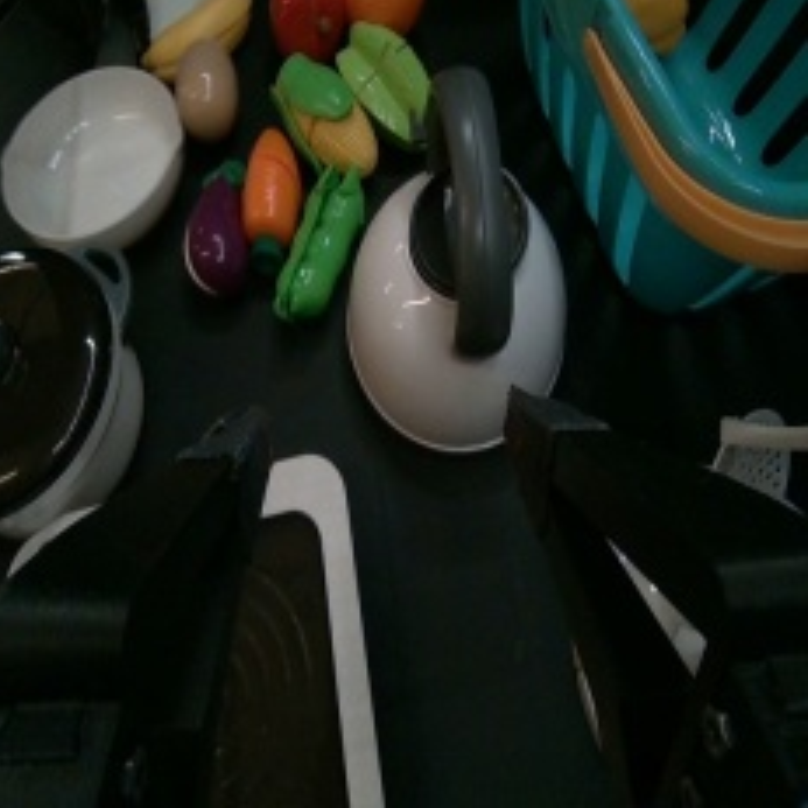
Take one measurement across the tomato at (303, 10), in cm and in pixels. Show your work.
Physical span: about 4.9 cm
Edges: (271, 10), (344, 10)
Apparent span = 344 - 271 = 73 px
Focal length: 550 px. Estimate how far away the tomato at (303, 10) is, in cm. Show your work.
Distance from the camera = focal length * physical span / apparent span = 550 * 4.9 / 73 = 36.9 cm
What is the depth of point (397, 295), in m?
0.268
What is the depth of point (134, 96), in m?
0.376
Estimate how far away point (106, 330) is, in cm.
26.6
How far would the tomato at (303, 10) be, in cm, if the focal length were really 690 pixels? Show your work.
Distance from the camera = focal length * physical span / apparent span = 690 * 4.9 / 73 = 46.3 cm
